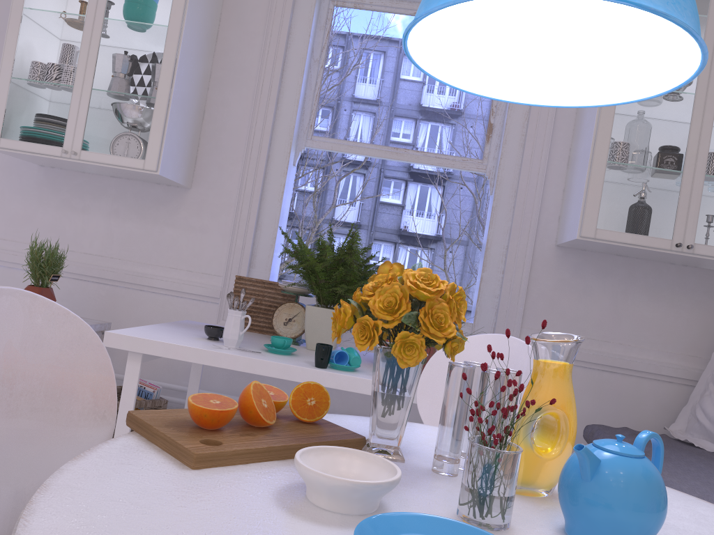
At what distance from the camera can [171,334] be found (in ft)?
7.31

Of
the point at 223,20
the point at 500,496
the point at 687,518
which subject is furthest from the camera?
the point at 223,20

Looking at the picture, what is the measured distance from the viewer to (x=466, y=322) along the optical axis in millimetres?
2975

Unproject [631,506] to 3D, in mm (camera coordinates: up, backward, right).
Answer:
(-303, -782, 347)

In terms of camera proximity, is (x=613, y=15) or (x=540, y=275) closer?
(x=613, y=15)

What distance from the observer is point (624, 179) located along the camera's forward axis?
8.23 feet

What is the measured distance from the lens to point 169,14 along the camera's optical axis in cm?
272

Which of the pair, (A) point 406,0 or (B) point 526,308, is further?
(A) point 406,0

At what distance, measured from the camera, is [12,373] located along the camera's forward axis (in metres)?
0.84

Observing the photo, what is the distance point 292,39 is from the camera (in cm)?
310

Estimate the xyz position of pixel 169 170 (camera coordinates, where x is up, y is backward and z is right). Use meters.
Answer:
(0.44, -2.81, -0.85)

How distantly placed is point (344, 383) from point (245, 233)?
4.31 feet

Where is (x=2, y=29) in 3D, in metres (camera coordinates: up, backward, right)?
(1.24, -3.22, -1.84)

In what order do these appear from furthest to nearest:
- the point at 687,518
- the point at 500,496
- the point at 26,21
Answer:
the point at 26,21
the point at 687,518
the point at 500,496

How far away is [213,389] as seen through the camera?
120 inches

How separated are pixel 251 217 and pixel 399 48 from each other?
3.78 feet

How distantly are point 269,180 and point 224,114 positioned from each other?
40 centimetres

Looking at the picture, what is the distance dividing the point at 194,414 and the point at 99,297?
2397mm

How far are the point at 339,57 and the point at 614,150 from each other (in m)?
1.46

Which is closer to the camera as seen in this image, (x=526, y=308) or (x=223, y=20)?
(x=526, y=308)

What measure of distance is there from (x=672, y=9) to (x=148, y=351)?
1727 mm

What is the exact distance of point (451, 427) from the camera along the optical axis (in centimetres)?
103

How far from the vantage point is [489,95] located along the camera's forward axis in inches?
58.5
